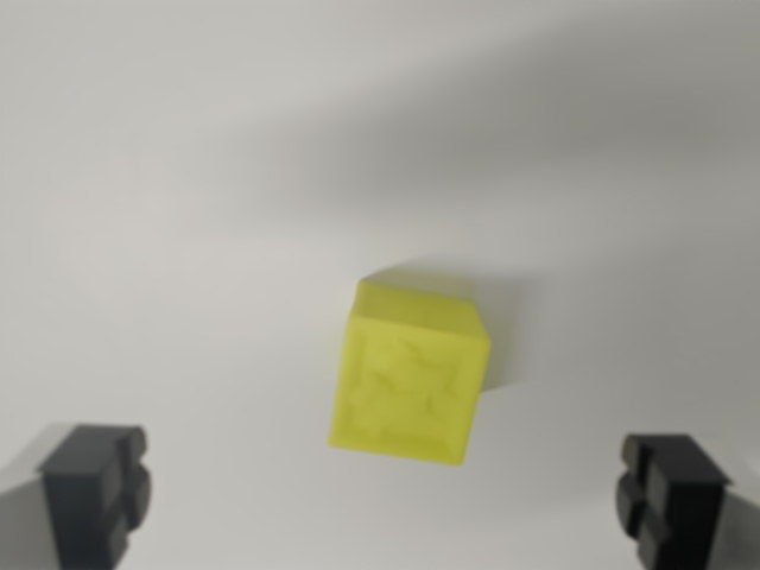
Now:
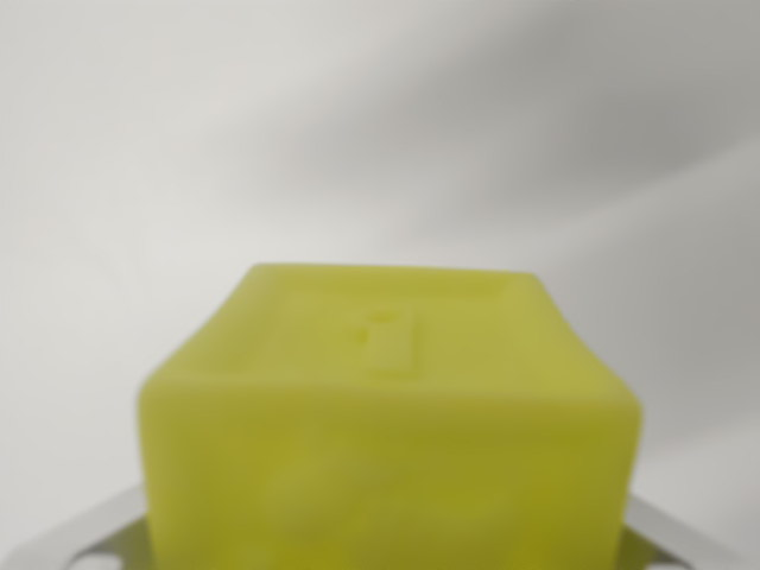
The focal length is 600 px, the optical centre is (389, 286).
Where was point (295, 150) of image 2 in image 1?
[318, 254]
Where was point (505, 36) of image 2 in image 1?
[540, 179]
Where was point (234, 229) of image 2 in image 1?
[246, 320]
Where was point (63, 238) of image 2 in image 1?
[72, 305]
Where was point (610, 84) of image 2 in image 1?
[634, 239]
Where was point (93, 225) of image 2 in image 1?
[104, 296]
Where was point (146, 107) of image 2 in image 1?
[177, 194]
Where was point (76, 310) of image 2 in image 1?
[73, 375]
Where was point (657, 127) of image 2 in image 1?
[672, 284]
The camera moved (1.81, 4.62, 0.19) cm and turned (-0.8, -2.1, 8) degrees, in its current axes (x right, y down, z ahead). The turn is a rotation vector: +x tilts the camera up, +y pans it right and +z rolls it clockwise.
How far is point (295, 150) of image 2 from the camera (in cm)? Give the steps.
In image 1: (318, 254)
Lens distortion: small
Corrected for the turn = (318, 254) rotated by (0.8, 2.1, -8) degrees = (336, 254)
Disparity in y = 254 - 150 = 104 px
Pixels from centre = 254 - 286 = -32 px
Depth = (focal length * move down - pixels from centre * move ahead) / disparity = (600 * 4.62 - (-32) * 0.19) / 104 = (2772 - (-6.08)) / 104 = 2778.08 / 104 = 26.7 cm
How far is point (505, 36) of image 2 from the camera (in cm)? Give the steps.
In image 1: (540, 179)
Lens distortion: small
Corrected for the turn = (540, 179) rotated by (0.8, 2.1, -8) degrees = (547, 148)
Disparity in y = 148 - 36 = 112 px
Pixels from centre = 148 - 286 = -138 px
Depth = (focal length * move down - pixels from centre * move ahead) / disparity = (600 * 4.62 - (-138) * 0.19) / 112 = (2772 - (-26.22)) / 112 = 2798.22 / 112 = 25.0 cm
